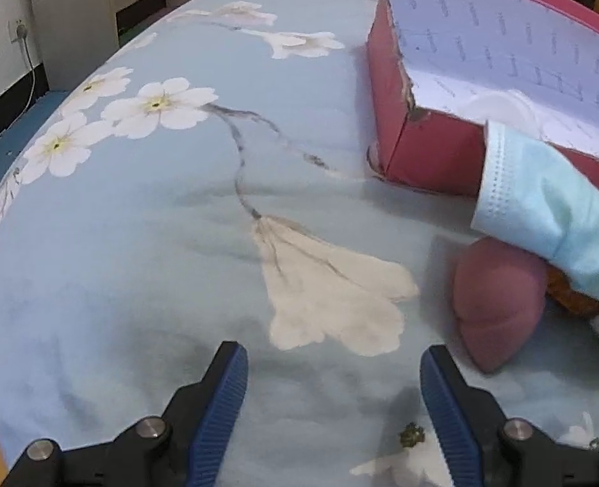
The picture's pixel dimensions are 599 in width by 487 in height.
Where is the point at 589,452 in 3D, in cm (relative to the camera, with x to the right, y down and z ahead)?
(6.4, 4.7, 6.1)

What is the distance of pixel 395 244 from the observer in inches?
6.38

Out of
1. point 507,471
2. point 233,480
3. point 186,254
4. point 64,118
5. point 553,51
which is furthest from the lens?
point 553,51

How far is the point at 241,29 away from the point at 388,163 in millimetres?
193

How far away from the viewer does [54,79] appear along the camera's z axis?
1.137 m

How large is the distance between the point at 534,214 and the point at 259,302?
0.336 ft

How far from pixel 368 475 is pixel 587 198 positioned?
0.127m

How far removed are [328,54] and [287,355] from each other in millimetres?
216

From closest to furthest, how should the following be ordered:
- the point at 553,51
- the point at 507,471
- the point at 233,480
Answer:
the point at 507,471, the point at 233,480, the point at 553,51

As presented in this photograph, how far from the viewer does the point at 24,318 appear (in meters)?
0.132

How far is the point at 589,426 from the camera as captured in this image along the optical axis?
119mm

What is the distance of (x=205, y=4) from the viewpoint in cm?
35.4

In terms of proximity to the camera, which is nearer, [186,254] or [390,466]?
[390,466]

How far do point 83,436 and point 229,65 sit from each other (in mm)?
228

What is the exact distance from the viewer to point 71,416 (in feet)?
0.362

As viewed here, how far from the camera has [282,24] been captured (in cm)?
29.5

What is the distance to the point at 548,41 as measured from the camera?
0.249 m

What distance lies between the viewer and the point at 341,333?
13.5cm

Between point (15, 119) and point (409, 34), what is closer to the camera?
point (409, 34)

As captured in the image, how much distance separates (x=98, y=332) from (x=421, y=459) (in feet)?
0.404

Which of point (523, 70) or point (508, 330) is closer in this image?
point (508, 330)

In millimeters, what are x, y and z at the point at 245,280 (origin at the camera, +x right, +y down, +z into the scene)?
(-20, 13, 143)

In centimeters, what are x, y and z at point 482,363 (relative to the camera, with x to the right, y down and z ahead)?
(6.9, 4.6, 13.3)
